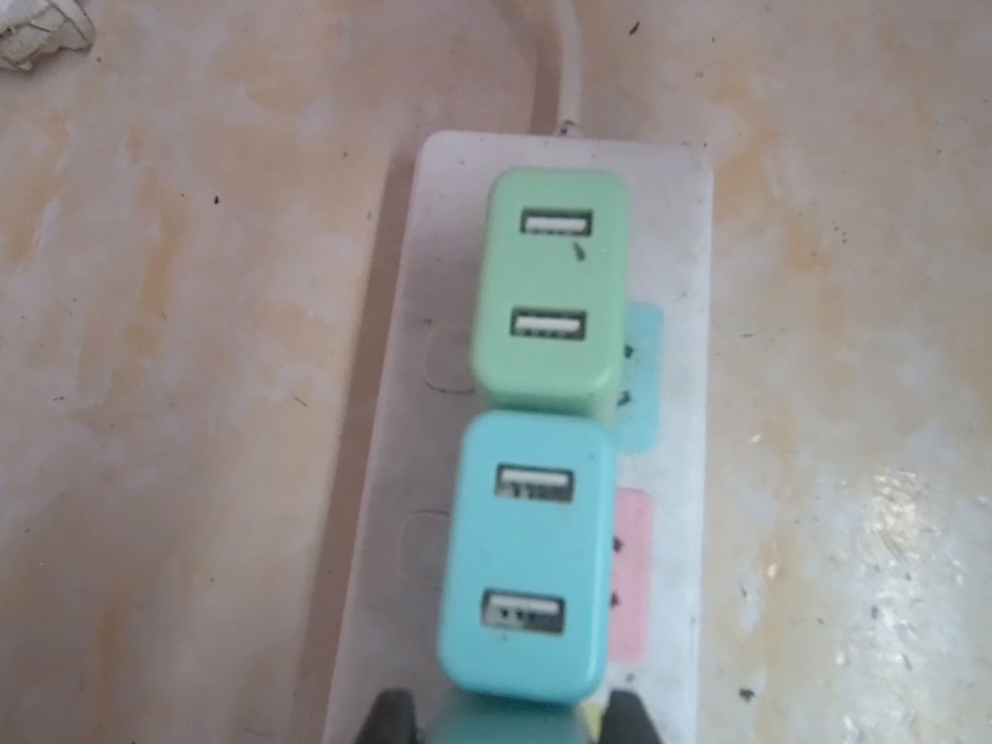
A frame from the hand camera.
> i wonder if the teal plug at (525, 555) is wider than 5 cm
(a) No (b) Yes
(a) No
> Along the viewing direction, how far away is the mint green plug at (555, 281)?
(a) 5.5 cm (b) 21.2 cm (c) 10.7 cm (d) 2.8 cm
(c) 10.7 cm
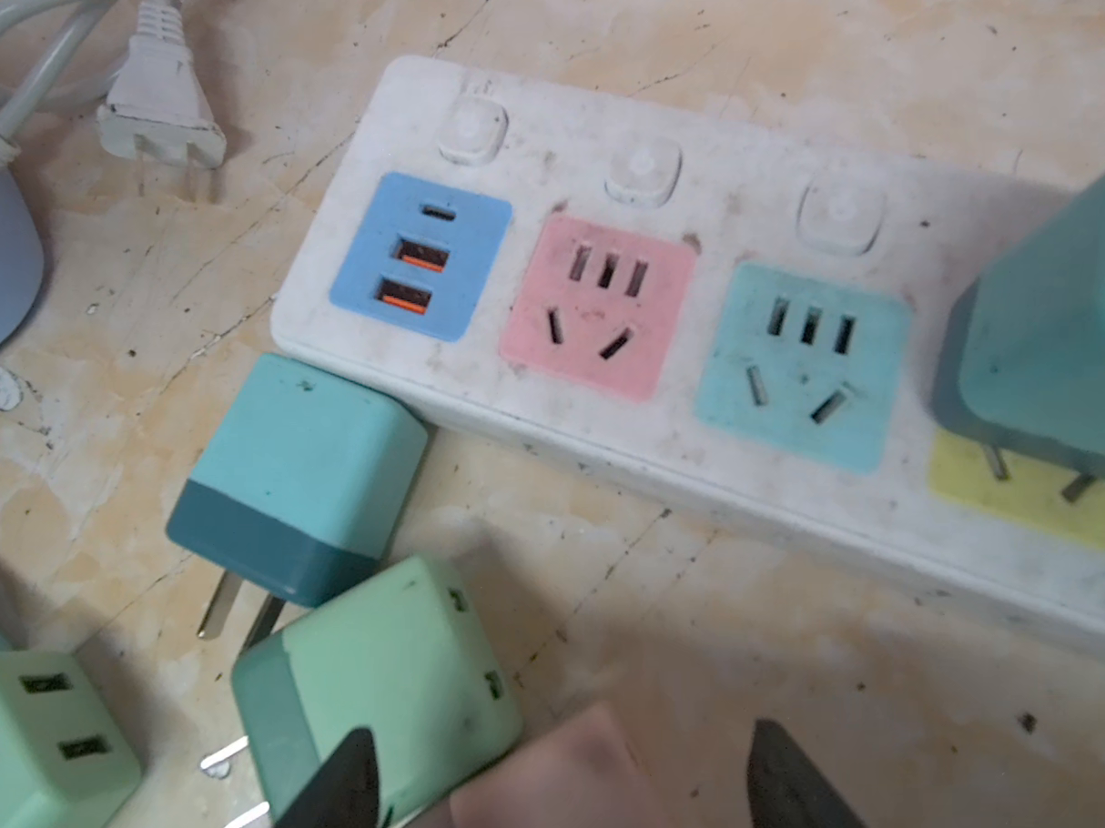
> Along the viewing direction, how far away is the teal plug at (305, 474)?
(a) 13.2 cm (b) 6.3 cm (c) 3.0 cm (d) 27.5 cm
(a) 13.2 cm
